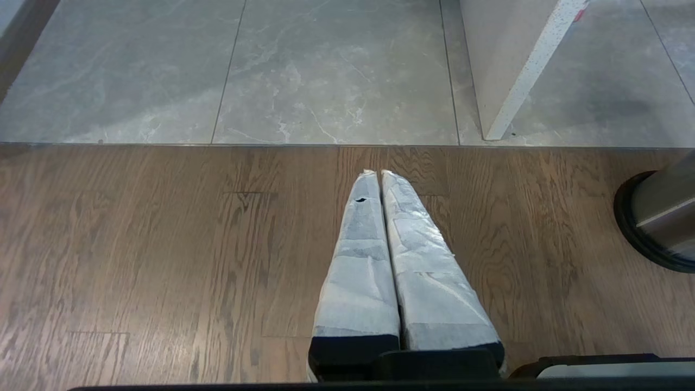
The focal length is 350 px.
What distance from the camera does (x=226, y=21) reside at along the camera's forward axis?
1.067 meters

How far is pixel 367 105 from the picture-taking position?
3.000 feet

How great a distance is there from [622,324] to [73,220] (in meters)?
1.157

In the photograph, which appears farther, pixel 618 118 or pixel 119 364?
pixel 618 118

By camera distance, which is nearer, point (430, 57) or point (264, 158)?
point (264, 158)

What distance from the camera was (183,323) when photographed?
0.685 m

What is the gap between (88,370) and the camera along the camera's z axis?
0.654 metres

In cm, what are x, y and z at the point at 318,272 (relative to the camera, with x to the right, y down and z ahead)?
(-6.0, 14.5, 72.6)

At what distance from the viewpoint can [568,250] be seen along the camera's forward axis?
2.419 feet

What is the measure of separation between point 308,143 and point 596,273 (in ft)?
2.243

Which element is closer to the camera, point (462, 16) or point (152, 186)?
point (152, 186)

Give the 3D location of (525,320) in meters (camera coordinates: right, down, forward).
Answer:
(0.342, 0.229, 0.679)

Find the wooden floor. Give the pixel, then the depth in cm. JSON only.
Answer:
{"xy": [162, 244], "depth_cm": 75.7}

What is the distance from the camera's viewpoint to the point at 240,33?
104.2 centimetres

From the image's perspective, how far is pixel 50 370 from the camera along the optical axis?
65.7 centimetres

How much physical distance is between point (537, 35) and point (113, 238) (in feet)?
3.019

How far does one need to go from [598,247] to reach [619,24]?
72.6cm

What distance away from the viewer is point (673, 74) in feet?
3.073
